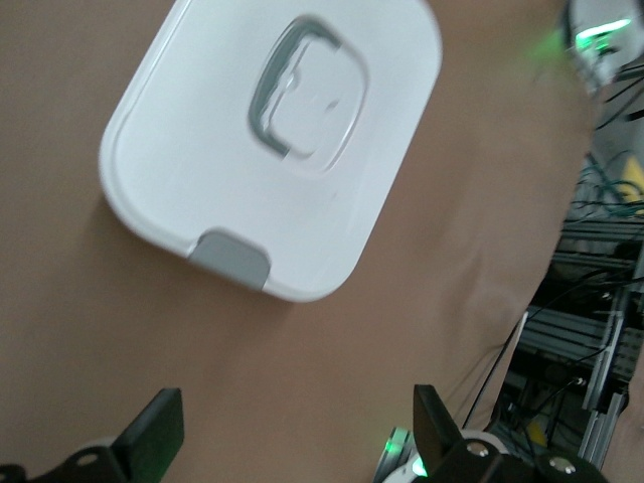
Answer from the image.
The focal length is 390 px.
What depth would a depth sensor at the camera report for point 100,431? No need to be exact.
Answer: 41 cm
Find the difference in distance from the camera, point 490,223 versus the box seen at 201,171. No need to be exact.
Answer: 43 cm
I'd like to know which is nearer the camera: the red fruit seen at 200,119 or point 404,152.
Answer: no red fruit in this image
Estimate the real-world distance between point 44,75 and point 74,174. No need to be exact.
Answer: 9 cm
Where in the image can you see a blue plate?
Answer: can't see any blue plate
